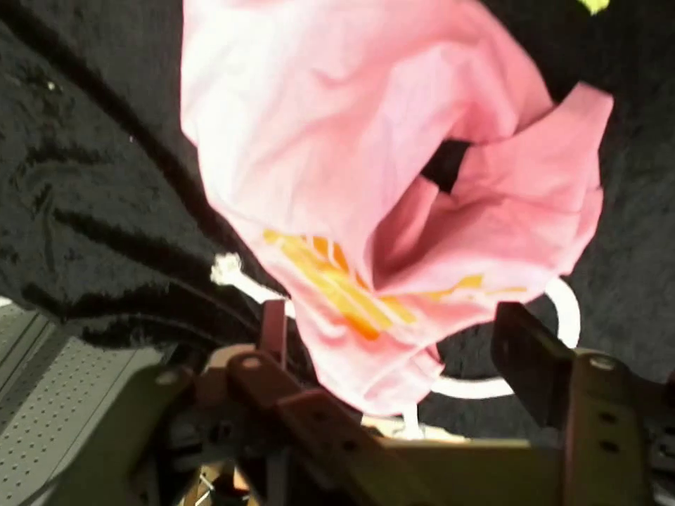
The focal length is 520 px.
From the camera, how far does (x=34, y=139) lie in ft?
1.257

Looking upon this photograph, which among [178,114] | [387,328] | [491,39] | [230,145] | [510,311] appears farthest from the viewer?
[387,328]

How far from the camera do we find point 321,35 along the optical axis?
306 mm

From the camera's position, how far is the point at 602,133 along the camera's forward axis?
33.4cm

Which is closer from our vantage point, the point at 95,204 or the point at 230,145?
the point at 230,145

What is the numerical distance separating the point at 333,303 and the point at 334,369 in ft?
0.165

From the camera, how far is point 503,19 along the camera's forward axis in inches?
12.16

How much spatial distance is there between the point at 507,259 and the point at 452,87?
0.109 meters

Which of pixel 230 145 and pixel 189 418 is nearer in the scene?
pixel 189 418

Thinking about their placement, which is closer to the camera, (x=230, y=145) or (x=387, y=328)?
(x=230, y=145)

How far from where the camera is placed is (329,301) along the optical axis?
1.259 ft

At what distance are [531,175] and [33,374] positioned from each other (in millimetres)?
1127

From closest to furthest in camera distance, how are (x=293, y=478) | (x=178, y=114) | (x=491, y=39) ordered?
(x=293, y=478), (x=491, y=39), (x=178, y=114)

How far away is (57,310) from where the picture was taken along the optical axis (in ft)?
1.506

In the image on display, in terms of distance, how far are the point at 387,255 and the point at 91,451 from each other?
275 mm

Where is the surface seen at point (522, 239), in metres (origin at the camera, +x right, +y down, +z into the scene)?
(0.110, -0.008, 0.321)

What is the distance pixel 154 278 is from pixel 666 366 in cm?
40.6

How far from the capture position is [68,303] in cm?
45.7

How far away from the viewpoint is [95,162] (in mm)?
385

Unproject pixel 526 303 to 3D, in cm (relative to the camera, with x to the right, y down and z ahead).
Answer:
(14.0, 3.8, 39.7)

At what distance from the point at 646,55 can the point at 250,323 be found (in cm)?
31.7

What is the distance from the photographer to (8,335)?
1.132 meters

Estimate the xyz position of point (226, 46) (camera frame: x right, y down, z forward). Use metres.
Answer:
(-0.068, -0.125, 0.308)
